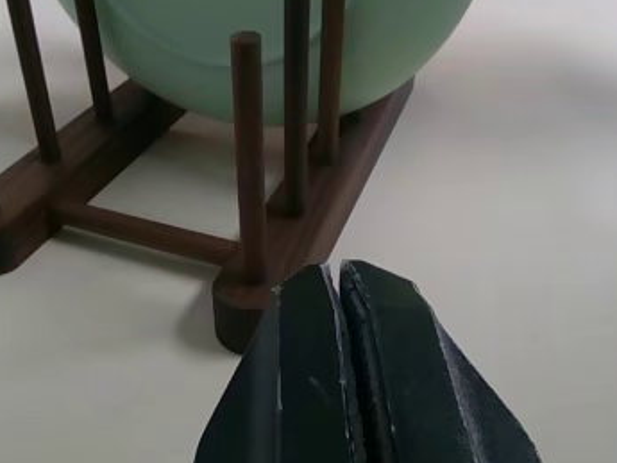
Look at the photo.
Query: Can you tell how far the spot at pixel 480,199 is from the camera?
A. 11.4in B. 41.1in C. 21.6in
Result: A. 11.4in
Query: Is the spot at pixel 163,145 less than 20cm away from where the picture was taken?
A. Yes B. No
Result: B. No
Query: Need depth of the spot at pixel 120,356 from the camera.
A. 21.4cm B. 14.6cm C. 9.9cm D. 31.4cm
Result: A. 21.4cm
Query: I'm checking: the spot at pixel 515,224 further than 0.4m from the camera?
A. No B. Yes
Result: A. No
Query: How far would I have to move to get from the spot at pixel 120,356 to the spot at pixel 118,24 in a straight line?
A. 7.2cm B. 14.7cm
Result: B. 14.7cm
